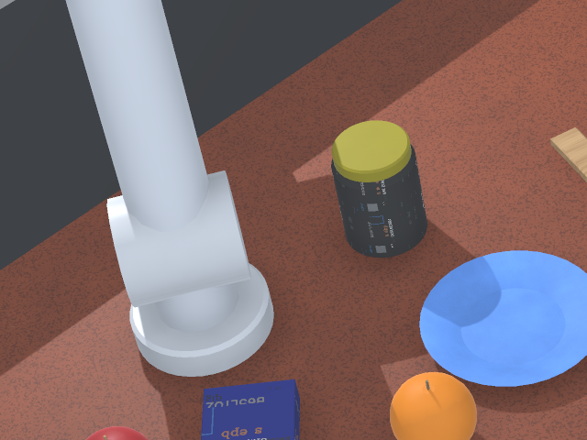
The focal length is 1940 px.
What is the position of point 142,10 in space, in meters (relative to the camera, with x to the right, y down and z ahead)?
(-0.126, -0.175, 1.625)

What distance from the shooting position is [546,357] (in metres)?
1.749

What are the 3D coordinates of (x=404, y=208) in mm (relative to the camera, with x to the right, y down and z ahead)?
(105, -11, 1840)

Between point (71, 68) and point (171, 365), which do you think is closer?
point (171, 365)

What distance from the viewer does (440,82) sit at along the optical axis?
2.059m

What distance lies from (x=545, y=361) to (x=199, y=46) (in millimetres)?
561

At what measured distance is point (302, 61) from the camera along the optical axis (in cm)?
219.0

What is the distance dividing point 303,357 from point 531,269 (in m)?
0.230

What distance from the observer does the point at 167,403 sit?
1794 millimetres

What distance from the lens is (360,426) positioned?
5.691 feet

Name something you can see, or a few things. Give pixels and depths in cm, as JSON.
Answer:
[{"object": "plate", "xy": [507, 318], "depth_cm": 179.3}]

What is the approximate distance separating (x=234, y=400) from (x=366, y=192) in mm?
235

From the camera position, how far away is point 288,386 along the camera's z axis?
174.6 cm

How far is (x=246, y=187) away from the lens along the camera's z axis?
1.991m

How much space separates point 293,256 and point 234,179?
5.46 inches

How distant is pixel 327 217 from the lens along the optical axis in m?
1.938

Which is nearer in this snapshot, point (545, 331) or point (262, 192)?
point (545, 331)

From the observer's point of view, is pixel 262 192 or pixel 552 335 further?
pixel 262 192
